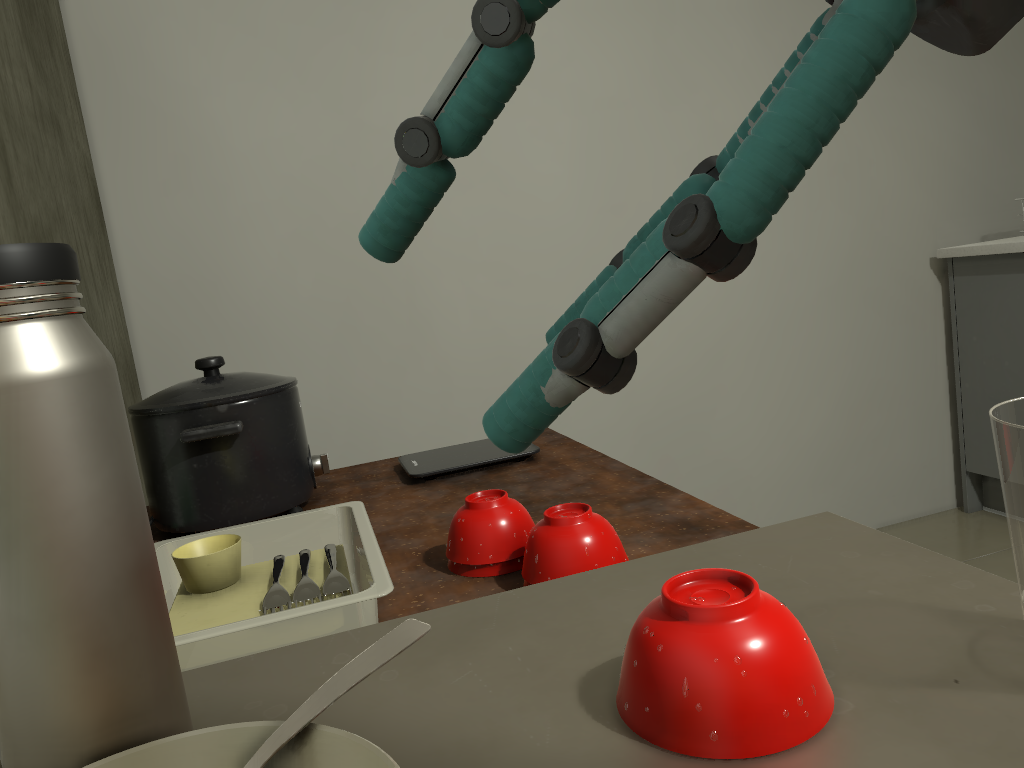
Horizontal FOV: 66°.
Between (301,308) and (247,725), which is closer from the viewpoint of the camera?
(247,725)

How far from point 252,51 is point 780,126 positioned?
2.133 metres

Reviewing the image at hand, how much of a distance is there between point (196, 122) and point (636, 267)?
6.834ft

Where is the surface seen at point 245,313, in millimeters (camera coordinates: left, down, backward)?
(702, -186, -2069)

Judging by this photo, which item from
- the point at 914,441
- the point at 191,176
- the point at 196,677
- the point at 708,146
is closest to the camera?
the point at 196,677

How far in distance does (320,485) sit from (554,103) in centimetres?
140.4

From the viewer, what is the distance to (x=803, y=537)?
587 millimetres

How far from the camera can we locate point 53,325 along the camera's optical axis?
12.04 inches

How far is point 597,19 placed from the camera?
2250 millimetres

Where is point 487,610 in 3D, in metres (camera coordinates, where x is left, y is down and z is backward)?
(0.017, 0.155, -0.539)

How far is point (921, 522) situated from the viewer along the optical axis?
2679 millimetres

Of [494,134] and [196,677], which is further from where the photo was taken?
[494,134]

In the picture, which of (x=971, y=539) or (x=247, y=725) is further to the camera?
(x=971, y=539)

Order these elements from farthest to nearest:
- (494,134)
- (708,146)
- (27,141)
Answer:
(708,146) → (494,134) → (27,141)

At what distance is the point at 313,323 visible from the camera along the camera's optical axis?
2118 mm

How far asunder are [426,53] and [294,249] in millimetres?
642

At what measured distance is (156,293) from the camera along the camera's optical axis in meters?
2.007

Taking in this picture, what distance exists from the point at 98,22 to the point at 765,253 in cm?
194.4

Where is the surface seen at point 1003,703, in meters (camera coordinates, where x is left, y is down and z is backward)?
(-0.224, 0.146, -0.358)

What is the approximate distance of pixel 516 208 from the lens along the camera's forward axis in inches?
88.13

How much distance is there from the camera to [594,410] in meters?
2.361

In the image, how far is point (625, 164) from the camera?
231.4 cm

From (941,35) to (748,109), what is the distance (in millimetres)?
2408
